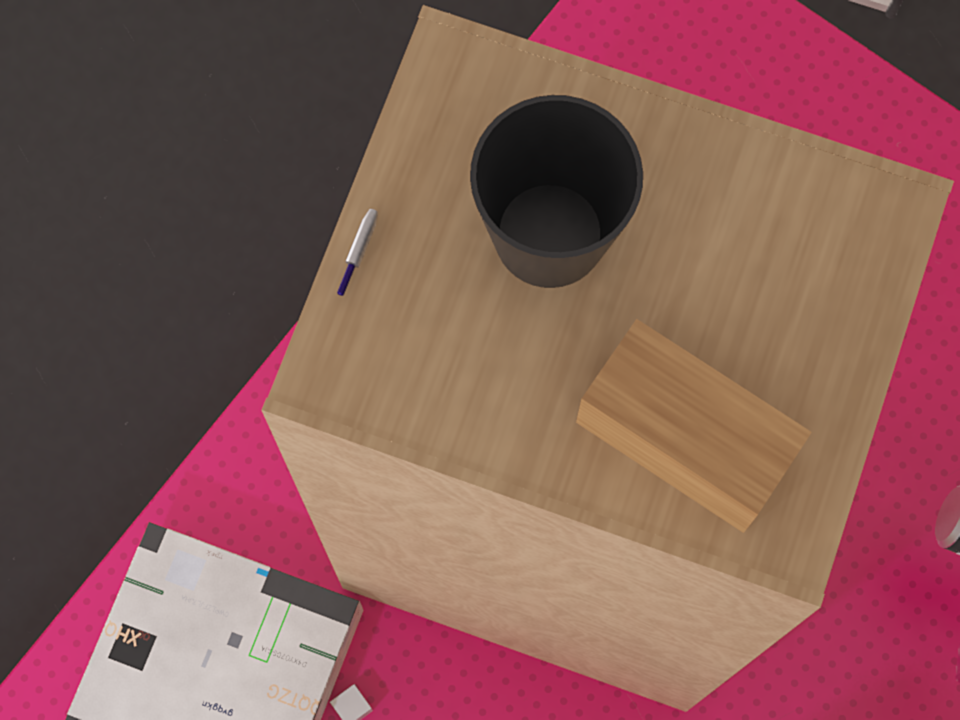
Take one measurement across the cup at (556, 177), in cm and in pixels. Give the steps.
True size: about 9.0 cm
Endpoints: (522, 101), (596, 264)
Size in pixels = sqrt((596 - 522)^2 + (264 - 101)^2) = 179 px
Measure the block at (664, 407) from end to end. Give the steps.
True size: about 10.3 cm
Endpoints: (603, 367), (777, 482)
Size in pixels = sqrt((777 - 603)^2 + (482 - 367)^2) = 209 px
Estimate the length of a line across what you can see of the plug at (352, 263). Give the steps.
True size: about 4.9 cm
Endpoints: (340, 294), (374, 210)
Size in pixels = sqrt((374 - 340)^2 + (294 - 210)^2) = 91 px
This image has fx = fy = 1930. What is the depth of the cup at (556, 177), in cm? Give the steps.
Depth = focal length * true size / size in pixels = 1930 * 9.0 / 179 = 97.0 cm
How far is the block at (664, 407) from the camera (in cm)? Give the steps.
Depth = focal length * true size / size in pixels = 1930 * 10.3 / 209 = 95.1 cm
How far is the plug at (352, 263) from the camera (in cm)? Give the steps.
Depth = focal length * true size / size in pixels = 1930 * 4.9 / 91 = 103.9 cm
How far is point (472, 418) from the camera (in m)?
1.01
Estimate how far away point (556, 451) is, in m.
1.00
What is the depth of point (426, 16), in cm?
106.7
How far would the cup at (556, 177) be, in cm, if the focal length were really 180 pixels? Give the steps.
Depth = focal length * true size / size in pixels = 180 * 9.0 / 179 = 9.1 cm
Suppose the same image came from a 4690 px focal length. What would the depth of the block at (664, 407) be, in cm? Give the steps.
Depth = focal length * true size / size in pixels = 4690 * 10.3 / 209 = 231.1 cm
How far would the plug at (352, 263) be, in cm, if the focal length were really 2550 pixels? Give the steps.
Depth = focal length * true size / size in pixels = 2550 * 4.9 / 91 = 137.3 cm
